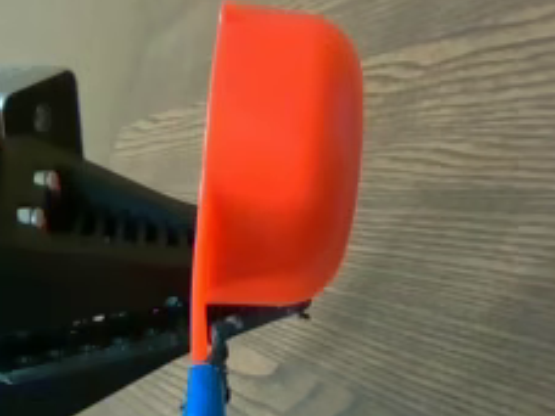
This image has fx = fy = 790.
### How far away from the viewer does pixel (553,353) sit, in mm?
About 252 mm.

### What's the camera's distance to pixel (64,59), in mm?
It's 768 mm away.

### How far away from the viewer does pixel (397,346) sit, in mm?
Pixel (397,346) sits about 318 mm away.

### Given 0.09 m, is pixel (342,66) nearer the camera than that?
no

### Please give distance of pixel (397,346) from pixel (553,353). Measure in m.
Roughly 0.077 m in a straight line.

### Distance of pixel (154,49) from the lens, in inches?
30.9 in or so.

